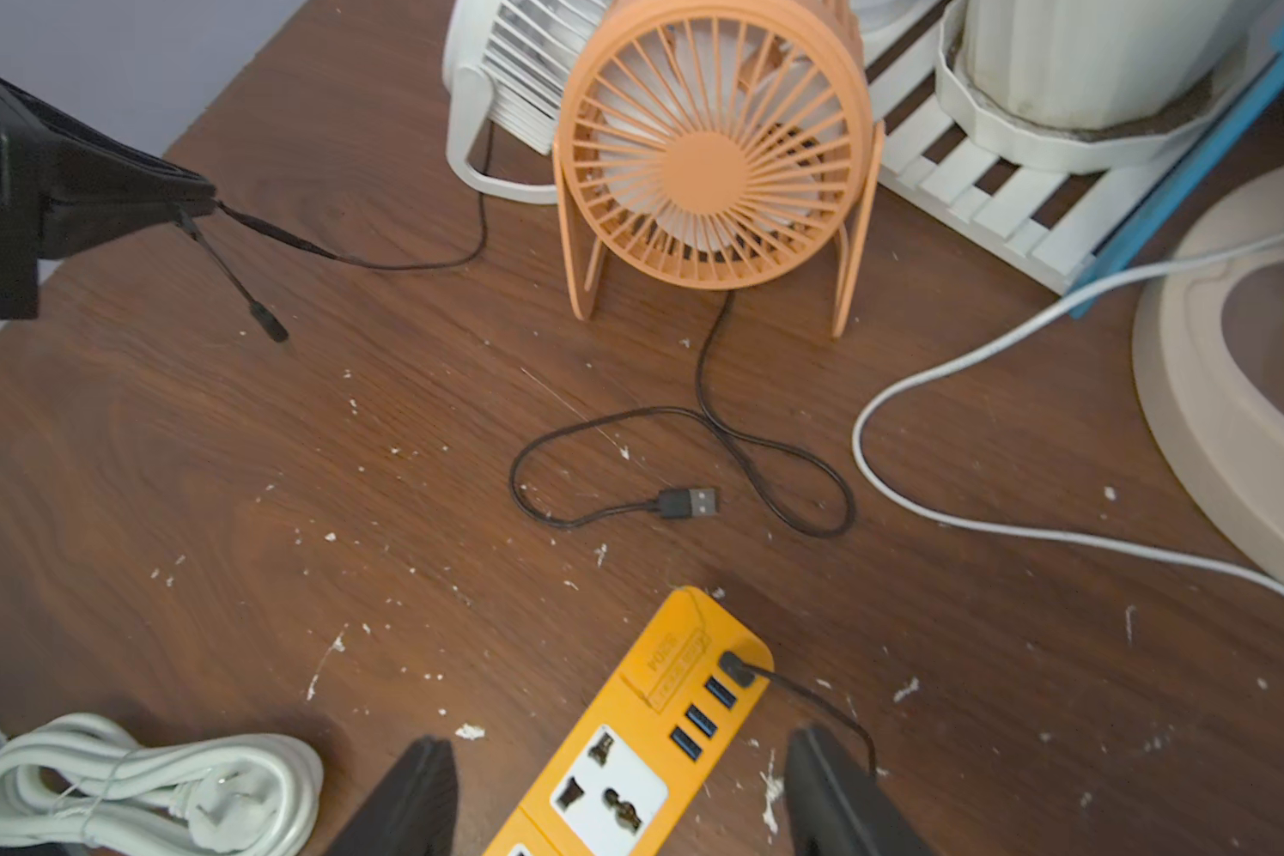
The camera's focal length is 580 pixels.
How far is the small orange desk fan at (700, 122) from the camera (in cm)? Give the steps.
True size ≈ 12.7 cm
Edges: (560, 113), (882, 135)
Apparent size = √((882 − 560)² + (135 − 113)²) = 323 px
Depth = focal length × true size ÷ apparent size = 580 × 12.7 ÷ 323 = 22.8 cm
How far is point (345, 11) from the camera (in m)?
0.490
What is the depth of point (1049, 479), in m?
0.252
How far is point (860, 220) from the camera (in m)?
0.250
